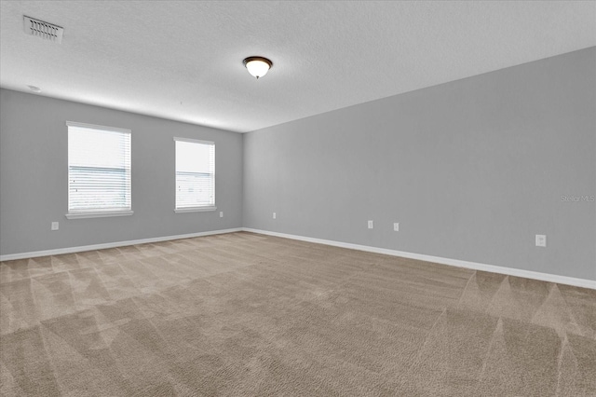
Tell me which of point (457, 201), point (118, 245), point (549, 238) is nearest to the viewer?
point (549, 238)

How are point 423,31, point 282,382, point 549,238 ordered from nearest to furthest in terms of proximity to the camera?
point 282,382
point 423,31
point 549,238

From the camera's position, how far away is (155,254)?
14.3 ft

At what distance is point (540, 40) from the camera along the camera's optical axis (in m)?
2.72

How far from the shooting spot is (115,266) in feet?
12.0

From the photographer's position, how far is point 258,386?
1.40m

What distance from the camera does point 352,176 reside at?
16.0 feet

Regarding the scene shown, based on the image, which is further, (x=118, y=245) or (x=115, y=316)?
(x=118, y=245)

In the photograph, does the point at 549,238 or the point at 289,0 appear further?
the point at 549,238

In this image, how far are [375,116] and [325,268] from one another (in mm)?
2655

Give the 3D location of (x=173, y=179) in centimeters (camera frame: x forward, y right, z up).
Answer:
(581, -266, 41)

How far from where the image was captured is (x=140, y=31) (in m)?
2.54

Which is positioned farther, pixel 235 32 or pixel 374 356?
pixel 235 32

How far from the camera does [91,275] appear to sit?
129 inches

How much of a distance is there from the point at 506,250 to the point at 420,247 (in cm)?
103

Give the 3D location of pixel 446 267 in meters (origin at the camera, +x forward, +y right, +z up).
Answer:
(3.60, 1.96, -0.92)

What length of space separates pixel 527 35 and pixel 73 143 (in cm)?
633

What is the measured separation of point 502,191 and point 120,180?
19.9 ft

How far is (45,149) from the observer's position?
4289 millimetres

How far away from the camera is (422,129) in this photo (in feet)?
13.2

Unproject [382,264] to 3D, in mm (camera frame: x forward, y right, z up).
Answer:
(3797, 1176, -916)

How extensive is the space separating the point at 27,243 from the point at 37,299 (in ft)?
7.78

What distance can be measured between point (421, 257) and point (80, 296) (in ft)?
13.6
